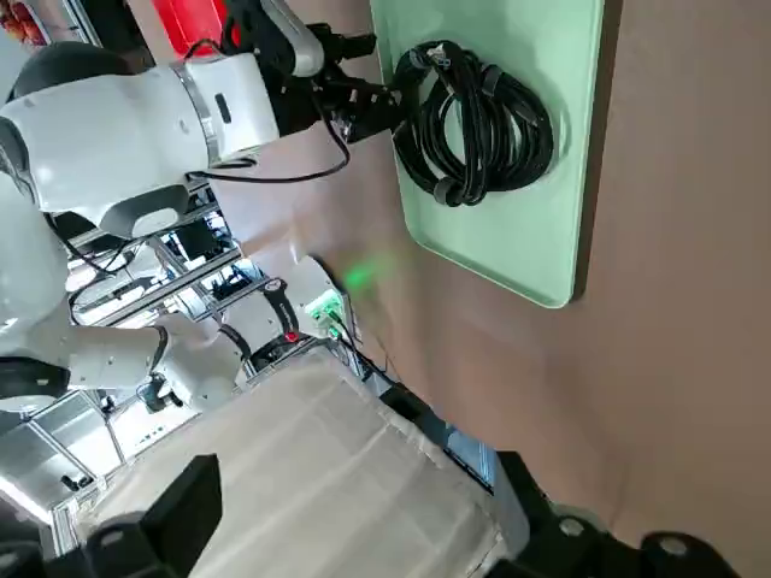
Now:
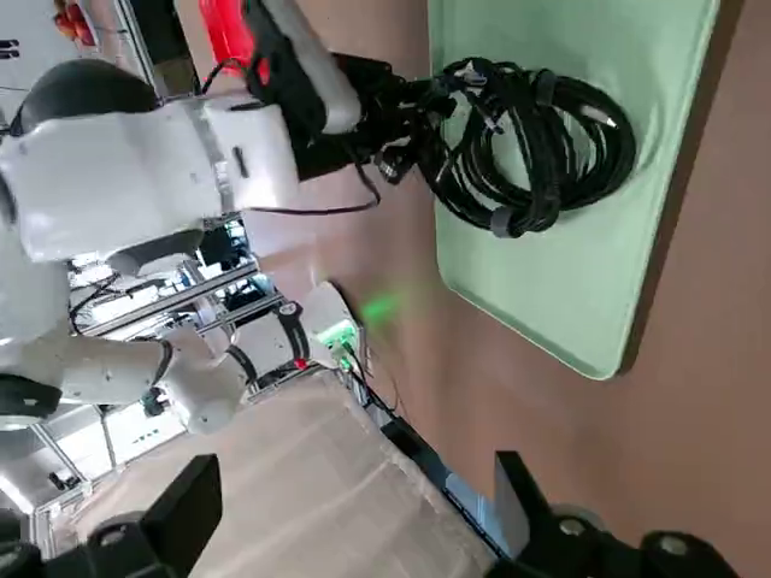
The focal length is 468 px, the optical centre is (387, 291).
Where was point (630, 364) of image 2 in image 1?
[581, 290]
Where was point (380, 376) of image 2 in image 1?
[368, 340]
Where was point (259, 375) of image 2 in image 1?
[253, 350]
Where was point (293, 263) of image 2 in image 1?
[274, 243]
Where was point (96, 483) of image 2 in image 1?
[110, 477]
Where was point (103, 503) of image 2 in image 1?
[118, 495]
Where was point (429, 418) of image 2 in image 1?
[417, 373]
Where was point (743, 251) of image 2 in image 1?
[655, 171]
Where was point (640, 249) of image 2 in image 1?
[574, 182]
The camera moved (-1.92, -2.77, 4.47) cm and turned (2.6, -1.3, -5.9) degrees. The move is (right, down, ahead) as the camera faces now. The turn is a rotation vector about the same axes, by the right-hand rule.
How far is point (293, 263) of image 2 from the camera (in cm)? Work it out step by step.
Match in image 1: (274, 243)
Lens distortion: small
With the camera's turn undone = (274, 243) rotated by (-2.6, 1.3, 5.9) degrees = (290, 254)
Parallax in y = 254 − 263 = -9 px, too small to triangulate
Estimated depth ≈ 127.1 cm
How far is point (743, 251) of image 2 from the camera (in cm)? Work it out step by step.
Match in image 1: (655, 171)
Lens distortion: small
With the camera's turn undone = (655, 171) rotated by (-2.6, 1.3, 5.9) degrees = (677, 221)
Parallax in x = 677 − 743 = -66 px
Pixels from centre = 677 − 387 = 290 px
Depth = (focal length × move right − pixels from centre × move ahead) / parallax = (468 × (-1.92) − 290 × 4.47) / (-66) = (-898.56 − 1296.3) / (-66) = -2194.86 / (-66) = 33.3 cm
